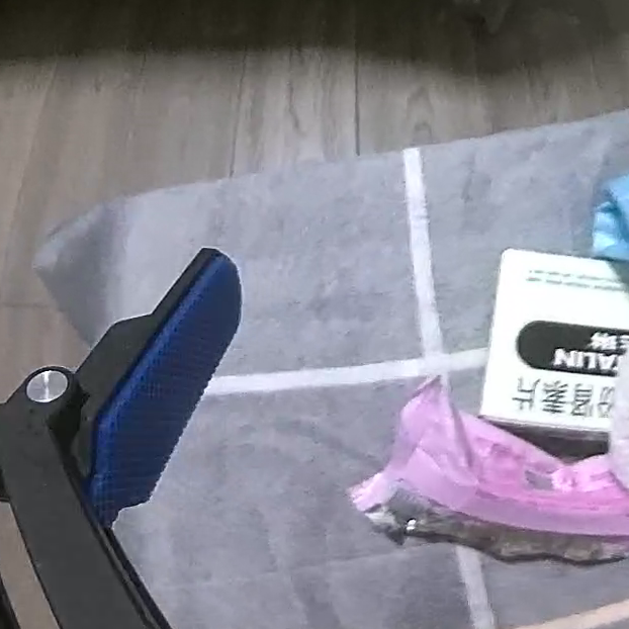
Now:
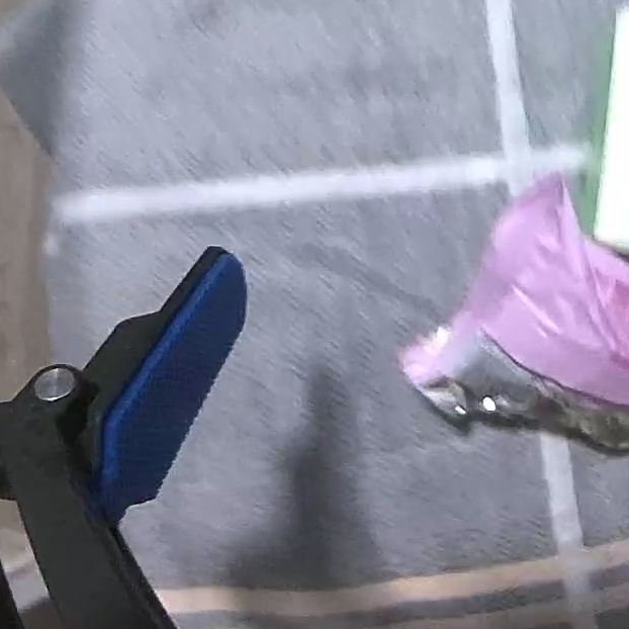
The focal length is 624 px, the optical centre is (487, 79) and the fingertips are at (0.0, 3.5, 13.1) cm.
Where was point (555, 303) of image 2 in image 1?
[440, 458]
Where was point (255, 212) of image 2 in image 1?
[250, 397]
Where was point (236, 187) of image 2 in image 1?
[235, 381]
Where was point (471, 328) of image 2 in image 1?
[392, 473]
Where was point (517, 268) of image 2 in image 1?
[418, 436]
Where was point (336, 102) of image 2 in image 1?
[305, 323]
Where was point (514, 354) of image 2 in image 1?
[419, 490]
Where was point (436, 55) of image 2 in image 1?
[375, 287]
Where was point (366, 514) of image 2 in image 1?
[330, 602]
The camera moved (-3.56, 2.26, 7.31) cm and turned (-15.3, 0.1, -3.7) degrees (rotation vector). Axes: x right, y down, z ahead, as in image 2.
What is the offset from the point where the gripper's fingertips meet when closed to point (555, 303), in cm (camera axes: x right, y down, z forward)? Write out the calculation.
Same point in image 1: (440, 458)
Lens distortion: too large to triangulate
Depth ≈ 13.5 cm
Right of the camera ≈ 1.5 cm
Down from the camera ≈ 5.1 cm
Offset = (right, down, depth) − fingertips = (1.5, 5.1, 13.5) − (0.0, 3.5, 13.1) = (1.5, 1.6, 0.4) cm
Between the fingers? maybe
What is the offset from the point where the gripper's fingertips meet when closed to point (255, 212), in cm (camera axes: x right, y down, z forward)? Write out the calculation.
Same point in image 1: (250, 397)
Lens distortion: too large to triangulate
Depth ≈ 16.1 cm
Right of the camera ≈ -6.4 cm
Down from the camera ≈ 3.7 cm
Offset = (right, down, depth) − fingertips = (-6.4, 3.7, 16.1) − (0.0, 3.5, 13.1) = (-6.4, 0.2, 3.0) cm
Between the fingers? no
